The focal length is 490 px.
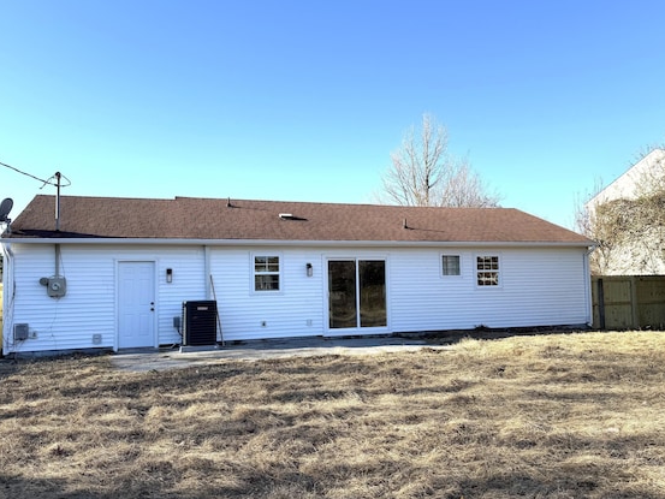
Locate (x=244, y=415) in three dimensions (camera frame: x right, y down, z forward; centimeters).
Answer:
(-98, 186, 554)

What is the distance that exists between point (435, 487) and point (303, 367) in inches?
213

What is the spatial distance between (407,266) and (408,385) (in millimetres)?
6981

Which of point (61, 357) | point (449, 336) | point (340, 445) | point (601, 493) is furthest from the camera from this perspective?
point (449, 336)

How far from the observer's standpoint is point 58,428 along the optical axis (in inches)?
204

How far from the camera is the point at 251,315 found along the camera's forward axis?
12632mm

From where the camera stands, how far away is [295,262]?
13047 millimetres

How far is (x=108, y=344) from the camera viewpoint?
461 inches

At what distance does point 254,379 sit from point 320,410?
7.23 ft

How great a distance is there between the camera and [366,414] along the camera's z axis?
5.51 m

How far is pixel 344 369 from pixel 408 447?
4065 millimetres

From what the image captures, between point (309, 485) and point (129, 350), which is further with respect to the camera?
point (129, 350)

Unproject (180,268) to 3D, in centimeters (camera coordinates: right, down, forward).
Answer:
(-372, 48, 1229)

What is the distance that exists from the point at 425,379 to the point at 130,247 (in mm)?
8065

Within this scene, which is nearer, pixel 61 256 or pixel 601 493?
pixel 601 493

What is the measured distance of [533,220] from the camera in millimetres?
16671

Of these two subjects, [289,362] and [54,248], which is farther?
[54,248]

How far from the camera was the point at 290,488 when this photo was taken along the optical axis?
3502 millimetres

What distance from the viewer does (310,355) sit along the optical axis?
33.2 ft

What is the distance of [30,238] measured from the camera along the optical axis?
1097cm

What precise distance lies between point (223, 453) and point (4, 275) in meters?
9.70

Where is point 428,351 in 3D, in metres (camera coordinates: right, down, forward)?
(2.03, 2.15, 10.29)

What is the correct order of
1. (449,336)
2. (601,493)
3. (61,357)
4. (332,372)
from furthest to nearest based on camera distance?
(449,336)
(61,357)
(332,372)
(601,493)
